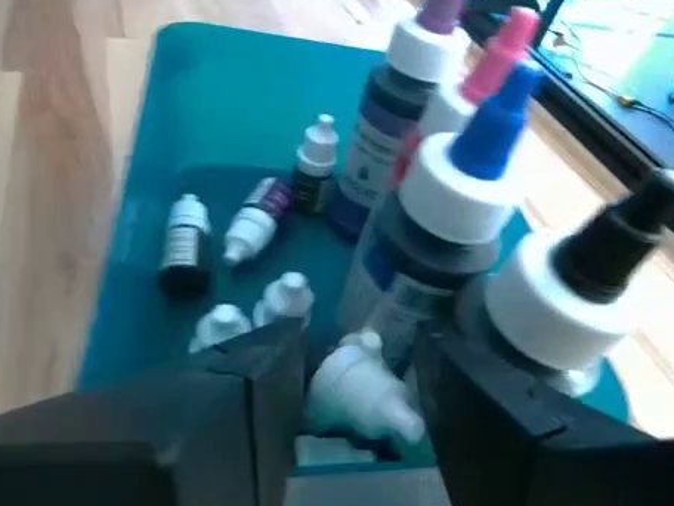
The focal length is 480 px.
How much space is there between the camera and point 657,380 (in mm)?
216

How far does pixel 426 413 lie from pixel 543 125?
1.071 ft

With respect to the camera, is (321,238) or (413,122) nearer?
(413,122)

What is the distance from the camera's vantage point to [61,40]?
0.293 meters

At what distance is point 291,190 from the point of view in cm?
22.2

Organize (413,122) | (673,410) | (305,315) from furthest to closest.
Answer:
(673,410)
(413,122)
(305,315)

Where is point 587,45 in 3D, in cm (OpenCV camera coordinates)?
(161.0, -133.9, 315.3)

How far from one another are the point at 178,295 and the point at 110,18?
0.248 m

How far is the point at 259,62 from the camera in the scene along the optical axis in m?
0.214

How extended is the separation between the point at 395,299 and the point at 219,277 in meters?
0.093

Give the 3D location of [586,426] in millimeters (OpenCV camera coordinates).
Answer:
(31, 22, 62)

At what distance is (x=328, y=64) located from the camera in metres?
0.222

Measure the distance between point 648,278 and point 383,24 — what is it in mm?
304

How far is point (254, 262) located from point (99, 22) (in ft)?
0.763

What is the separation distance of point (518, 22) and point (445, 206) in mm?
54

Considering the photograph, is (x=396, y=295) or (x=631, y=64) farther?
(x=631, y=64)

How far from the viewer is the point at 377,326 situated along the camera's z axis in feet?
0.449

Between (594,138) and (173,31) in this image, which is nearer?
(173,31)

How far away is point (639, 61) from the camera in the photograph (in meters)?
3.164

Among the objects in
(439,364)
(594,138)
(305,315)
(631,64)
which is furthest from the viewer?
(631,64)

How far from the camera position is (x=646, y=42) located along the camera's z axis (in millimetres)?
3443

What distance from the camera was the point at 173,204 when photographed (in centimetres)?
21.7

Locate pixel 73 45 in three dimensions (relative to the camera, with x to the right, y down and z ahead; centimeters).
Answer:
(-16.5, -12.9, 29.2)
